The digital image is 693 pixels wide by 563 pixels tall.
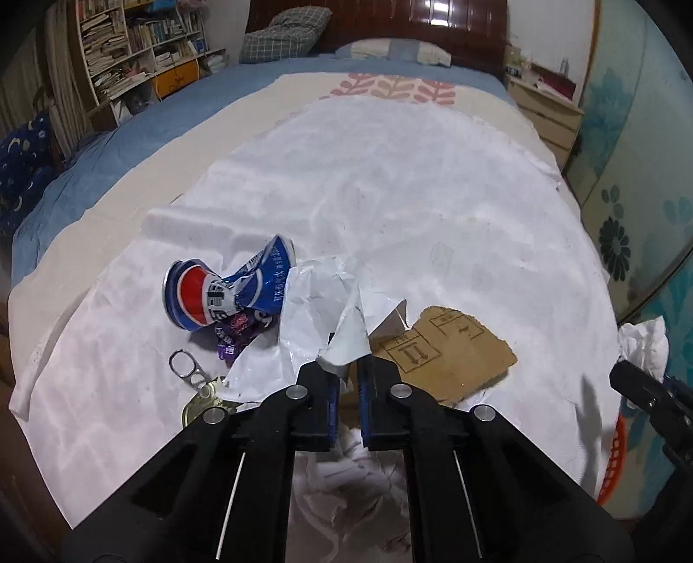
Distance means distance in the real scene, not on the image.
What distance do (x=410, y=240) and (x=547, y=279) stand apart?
0.138m

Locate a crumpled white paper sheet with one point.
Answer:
(328, 312)

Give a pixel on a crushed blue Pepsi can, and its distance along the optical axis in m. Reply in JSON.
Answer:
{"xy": [225, 290], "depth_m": 0.155}

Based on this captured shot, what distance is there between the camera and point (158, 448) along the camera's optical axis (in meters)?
0.119

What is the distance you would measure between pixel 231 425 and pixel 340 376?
4.3 centimetres

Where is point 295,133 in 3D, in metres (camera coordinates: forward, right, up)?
(0.422, -0.091, 0.263)

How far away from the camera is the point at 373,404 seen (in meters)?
0.077

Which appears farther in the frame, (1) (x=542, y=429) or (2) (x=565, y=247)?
(2) (x=565, y=247)

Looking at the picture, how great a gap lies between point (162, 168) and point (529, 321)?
60.6 centimetres

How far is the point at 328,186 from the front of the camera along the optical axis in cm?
31.1

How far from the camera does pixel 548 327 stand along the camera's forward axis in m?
0.165

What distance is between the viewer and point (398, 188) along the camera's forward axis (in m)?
0.304

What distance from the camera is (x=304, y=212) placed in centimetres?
28.2

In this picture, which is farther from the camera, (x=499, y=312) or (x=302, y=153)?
(x=302, y=153)

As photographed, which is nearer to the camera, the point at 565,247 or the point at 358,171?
the point at 565,247

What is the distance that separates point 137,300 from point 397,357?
0.806 feet

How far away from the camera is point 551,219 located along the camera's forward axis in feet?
0.770

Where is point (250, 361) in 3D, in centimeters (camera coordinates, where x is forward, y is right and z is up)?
(15.1, -5.9, -5.0)

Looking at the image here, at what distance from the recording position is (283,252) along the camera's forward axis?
0.576 feet
